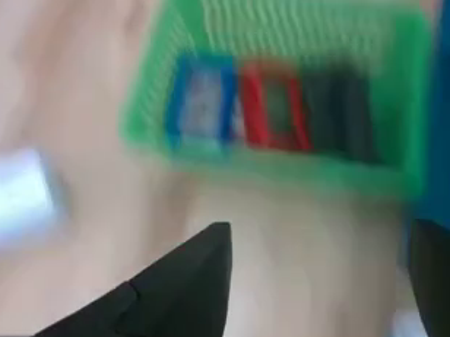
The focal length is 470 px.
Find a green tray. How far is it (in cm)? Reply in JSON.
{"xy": [231, 15], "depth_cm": 29.4}
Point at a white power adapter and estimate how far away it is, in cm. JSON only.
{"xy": [10, 197], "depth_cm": 26.1}
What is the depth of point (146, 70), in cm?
25.9
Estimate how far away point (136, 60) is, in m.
0.330
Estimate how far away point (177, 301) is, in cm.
6.7
